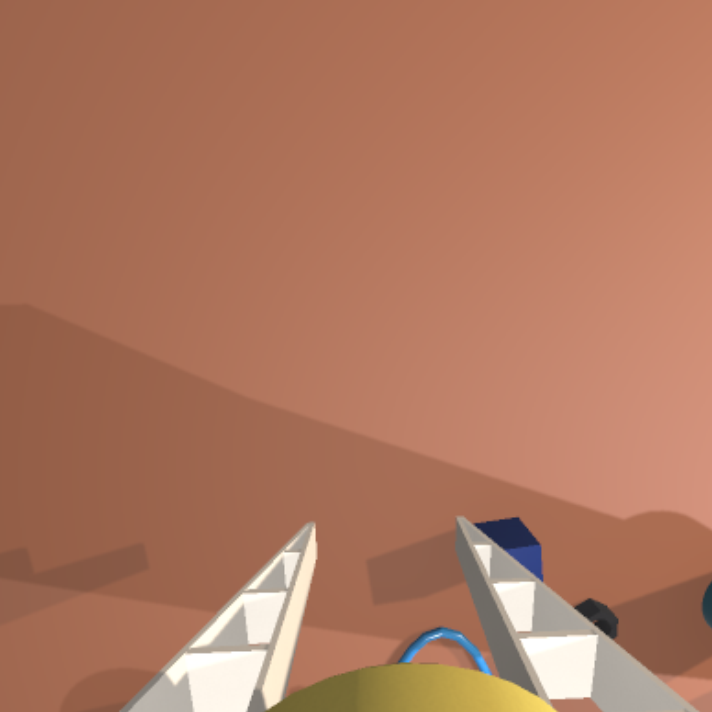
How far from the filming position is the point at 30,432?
24.5 cm

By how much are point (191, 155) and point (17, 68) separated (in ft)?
0.308

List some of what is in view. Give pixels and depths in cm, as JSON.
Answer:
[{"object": "nut", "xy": [597, 611], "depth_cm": 22.3}]

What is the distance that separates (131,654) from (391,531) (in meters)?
0.205

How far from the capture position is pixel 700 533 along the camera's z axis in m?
0.230

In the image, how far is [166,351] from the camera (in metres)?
0.239

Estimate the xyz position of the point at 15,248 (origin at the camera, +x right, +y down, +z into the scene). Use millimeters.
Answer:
(-189, -57, 239)

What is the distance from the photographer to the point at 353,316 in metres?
0.233

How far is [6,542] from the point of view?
250 mm

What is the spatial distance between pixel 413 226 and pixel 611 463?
202mm

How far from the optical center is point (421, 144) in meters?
0.227

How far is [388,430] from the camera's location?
9.28 inches

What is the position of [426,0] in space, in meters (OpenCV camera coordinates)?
(0.041, -0.185, 0.223)

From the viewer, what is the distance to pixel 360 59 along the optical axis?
22.6 cm

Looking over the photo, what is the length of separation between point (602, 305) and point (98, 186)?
0.993 feet
